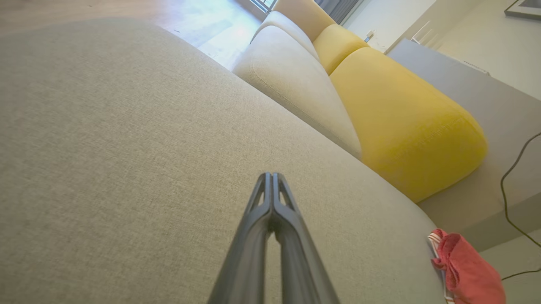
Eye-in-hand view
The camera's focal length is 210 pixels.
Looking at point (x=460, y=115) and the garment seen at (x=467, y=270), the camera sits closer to the garment seen at (x=467, y=270).
